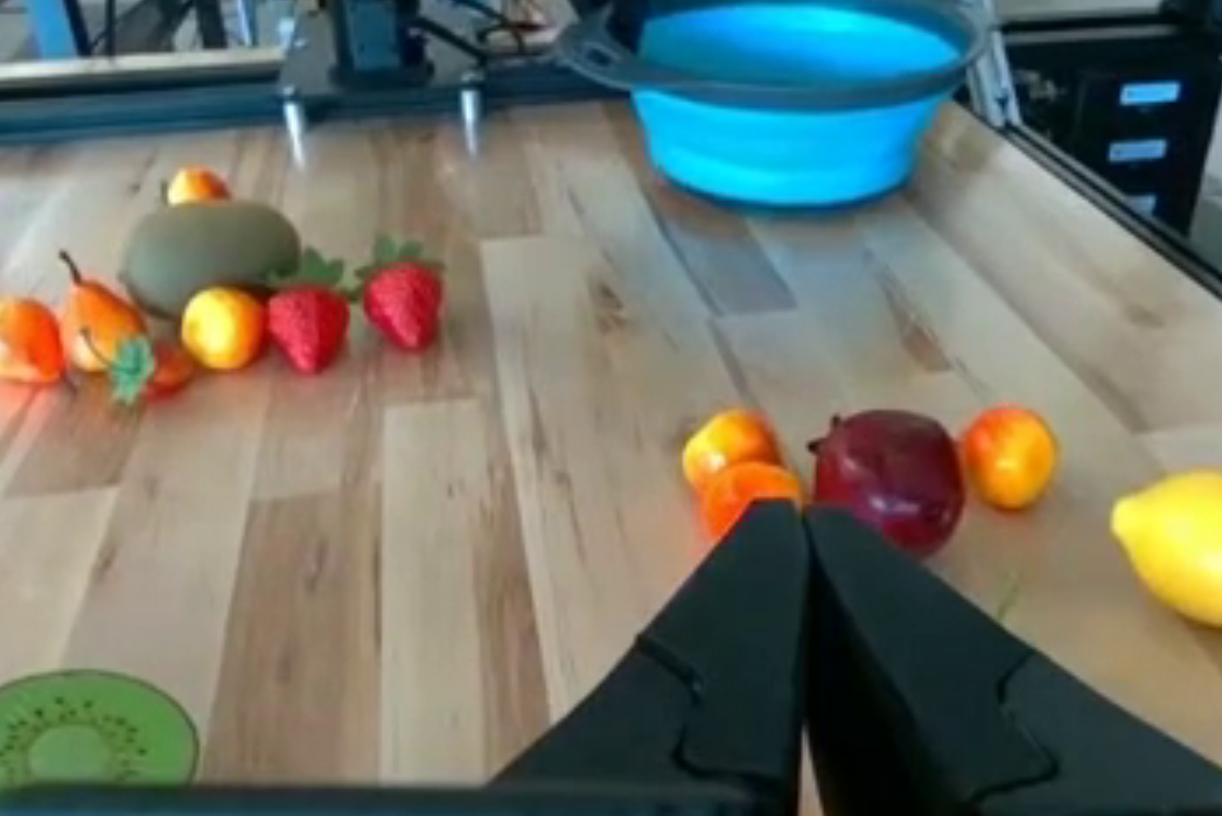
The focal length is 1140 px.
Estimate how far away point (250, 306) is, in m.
0.45
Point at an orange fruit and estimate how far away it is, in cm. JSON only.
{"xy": [1010, 450], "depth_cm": 36.9}
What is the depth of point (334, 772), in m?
0.29
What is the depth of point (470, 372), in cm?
45.8
